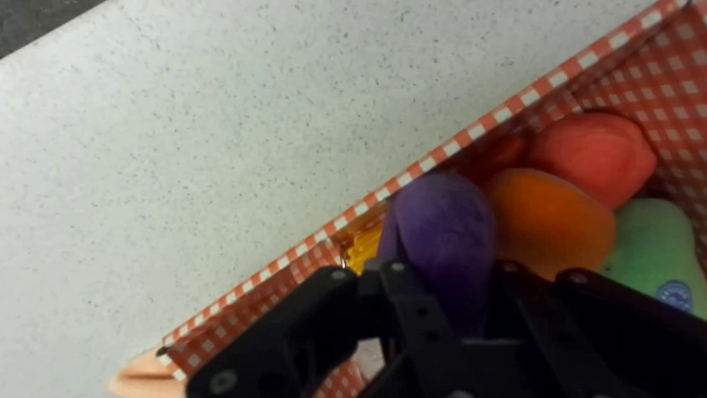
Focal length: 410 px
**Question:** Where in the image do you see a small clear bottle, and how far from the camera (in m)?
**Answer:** small clear bottle not visible

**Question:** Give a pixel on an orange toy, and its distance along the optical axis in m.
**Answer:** column 553, row 221, 0.169 m

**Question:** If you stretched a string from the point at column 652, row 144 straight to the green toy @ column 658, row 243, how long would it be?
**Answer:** 0.048 m

